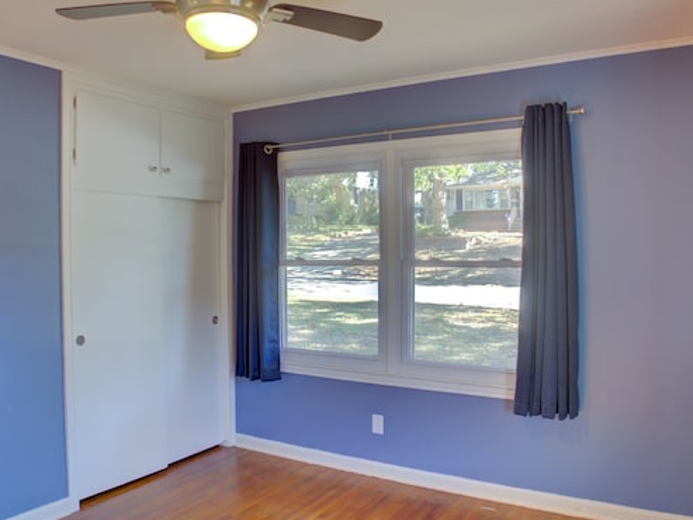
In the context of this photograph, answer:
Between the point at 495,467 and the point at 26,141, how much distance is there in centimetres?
311

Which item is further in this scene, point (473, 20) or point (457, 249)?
point (457, 249)

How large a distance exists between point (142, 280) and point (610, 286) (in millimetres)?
2711

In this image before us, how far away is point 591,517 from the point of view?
3108 mm

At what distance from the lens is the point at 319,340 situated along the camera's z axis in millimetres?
3974

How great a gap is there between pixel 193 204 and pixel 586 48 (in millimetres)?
2596

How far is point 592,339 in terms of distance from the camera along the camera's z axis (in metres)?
3.12

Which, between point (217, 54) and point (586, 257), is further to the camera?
point (586, 257)

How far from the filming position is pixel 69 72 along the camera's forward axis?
3.17 m

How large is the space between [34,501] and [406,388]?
84.5 inches

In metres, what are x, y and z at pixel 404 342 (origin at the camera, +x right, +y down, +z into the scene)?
(0.35, 0.51, 3.63)

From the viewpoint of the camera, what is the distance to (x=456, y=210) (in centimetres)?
350

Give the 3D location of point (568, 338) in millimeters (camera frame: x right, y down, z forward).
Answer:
(1140, 401, 3055)

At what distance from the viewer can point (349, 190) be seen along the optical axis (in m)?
3.84

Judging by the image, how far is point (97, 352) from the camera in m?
3.37

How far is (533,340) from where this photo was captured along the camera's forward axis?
314 cm

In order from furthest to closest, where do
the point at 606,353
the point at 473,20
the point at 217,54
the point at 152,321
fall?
the point at 152,321, the point at 606,353, the point at 473,20, the point at 217,54

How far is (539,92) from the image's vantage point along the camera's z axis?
10.6 ft

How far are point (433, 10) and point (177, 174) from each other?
208 cm

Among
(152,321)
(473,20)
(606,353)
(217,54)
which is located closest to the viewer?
(217,54)

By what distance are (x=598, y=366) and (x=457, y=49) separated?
180cm

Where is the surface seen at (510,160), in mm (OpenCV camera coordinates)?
(927, -561, 3335)

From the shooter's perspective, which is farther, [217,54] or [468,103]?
[468,103]
